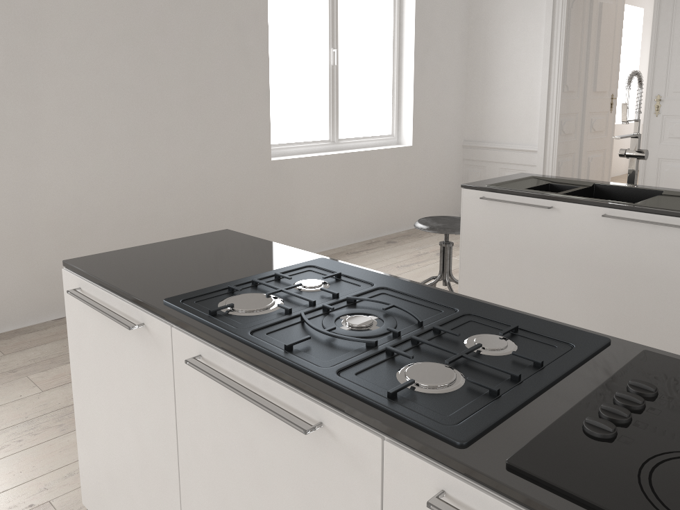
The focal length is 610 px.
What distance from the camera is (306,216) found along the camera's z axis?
16.7 ft

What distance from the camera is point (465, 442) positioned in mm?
888

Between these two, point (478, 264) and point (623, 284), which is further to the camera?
point (478, 264)

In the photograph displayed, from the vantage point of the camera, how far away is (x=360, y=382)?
1.06 m

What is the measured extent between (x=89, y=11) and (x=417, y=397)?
3.43 metres

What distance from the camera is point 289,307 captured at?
138 centimetres

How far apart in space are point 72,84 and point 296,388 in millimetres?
3151

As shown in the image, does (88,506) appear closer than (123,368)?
No

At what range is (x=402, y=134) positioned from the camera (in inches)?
235

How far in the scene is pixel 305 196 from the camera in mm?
5055

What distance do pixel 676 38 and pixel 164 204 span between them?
469cm

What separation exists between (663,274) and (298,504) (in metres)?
2.04

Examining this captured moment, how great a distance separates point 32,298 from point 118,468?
2.32 metres

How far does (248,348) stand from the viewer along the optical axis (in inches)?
47.4

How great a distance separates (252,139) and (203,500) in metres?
3.48

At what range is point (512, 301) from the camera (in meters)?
3.10

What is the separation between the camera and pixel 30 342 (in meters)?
3.44

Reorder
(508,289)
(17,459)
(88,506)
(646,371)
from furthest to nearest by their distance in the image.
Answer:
(508,289) > (17,459) > (88,506) > (646,371)

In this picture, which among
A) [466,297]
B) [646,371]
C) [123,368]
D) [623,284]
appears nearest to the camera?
[646,371]

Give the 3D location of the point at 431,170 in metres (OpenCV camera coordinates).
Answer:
(0.93, -0.86, 6.20)

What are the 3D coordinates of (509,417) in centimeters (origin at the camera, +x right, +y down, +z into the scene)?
(26, 25, 96)

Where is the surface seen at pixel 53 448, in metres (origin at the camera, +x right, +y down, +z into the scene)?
(-1.11, 0.75, 2.46)

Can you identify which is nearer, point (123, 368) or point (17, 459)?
point (123, 368)
